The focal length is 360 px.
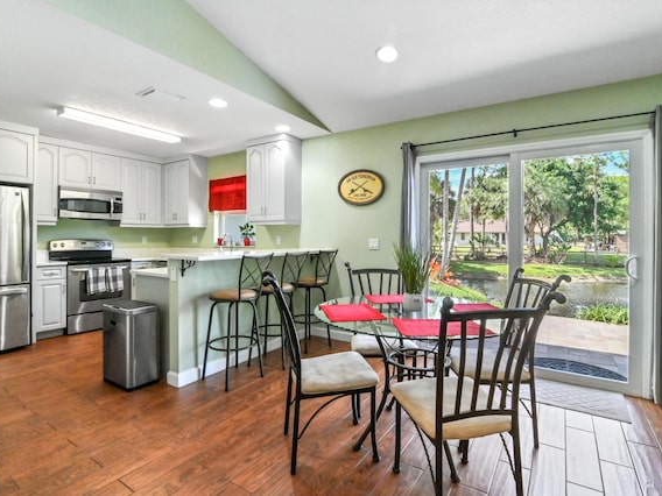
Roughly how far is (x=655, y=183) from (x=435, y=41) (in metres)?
1.92

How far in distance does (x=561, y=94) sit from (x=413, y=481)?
312cm

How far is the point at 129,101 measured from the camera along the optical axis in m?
3.28

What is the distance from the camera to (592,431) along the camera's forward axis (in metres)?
2.22

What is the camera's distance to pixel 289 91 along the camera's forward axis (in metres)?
3.53

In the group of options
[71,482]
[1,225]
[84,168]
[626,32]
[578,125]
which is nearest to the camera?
[71,482]

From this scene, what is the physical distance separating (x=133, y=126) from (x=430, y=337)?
389 centimetres

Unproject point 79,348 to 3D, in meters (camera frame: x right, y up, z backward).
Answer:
(-2.69, -1.08, -3.91)

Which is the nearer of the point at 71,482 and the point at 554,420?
the point at 71,482

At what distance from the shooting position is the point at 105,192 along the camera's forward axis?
194 inches

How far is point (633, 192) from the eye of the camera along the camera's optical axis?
9.05 feet

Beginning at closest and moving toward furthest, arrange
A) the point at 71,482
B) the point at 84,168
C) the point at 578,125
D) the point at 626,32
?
the point at 71,482, the point at 626,32, the point at 578,125, the point at 84,168

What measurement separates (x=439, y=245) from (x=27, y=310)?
4466 mm

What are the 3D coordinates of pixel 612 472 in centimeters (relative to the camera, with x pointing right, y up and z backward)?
(145, -116, -182)

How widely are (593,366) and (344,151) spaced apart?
320cm

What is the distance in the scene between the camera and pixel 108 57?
8.19 ft

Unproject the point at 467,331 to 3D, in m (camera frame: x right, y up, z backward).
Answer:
(0.71, -0.43, -1.84)

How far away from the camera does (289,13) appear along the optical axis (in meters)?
2.55

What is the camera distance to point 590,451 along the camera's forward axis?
201cm

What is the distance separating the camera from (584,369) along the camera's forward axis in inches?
116

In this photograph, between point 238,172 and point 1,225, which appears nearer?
point 1,225

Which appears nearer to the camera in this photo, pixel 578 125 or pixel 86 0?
pixel 86 0

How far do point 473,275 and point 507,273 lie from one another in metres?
0.32
